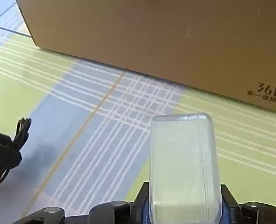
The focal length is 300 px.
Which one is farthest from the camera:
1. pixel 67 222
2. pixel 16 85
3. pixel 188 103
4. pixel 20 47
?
pixel 20 47

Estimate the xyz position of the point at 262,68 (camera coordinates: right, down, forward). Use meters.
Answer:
(0.107, -0.038, 0.244)

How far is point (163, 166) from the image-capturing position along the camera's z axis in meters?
0.116

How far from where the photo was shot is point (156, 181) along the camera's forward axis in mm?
112

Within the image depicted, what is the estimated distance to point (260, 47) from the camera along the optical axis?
0.227 m

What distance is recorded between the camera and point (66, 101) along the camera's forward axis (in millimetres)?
331

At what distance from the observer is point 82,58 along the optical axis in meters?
0.366

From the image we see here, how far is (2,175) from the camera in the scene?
10.10 inches

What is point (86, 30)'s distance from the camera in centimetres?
31.8

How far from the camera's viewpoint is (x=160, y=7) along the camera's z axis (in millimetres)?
245

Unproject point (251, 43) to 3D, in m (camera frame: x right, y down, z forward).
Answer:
(0.091, -0.057, 0.229)

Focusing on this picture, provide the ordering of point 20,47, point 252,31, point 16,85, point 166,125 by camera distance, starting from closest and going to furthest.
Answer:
point 166,125 → point 252,31 → point 16,85 → point 20,47

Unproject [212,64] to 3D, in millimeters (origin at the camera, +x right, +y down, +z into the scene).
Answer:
(68, -44, 270)

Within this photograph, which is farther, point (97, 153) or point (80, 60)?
point (80, 60)

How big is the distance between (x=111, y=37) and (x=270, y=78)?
0.543ft

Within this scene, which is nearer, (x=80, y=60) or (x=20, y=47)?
(x=80, y=60)

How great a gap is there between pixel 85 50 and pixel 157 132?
247mm

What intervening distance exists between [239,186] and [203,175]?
15.0 cm

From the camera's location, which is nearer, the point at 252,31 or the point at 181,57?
the point at 252,31

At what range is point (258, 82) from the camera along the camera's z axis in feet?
0.850

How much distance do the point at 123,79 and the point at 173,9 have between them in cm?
12.0
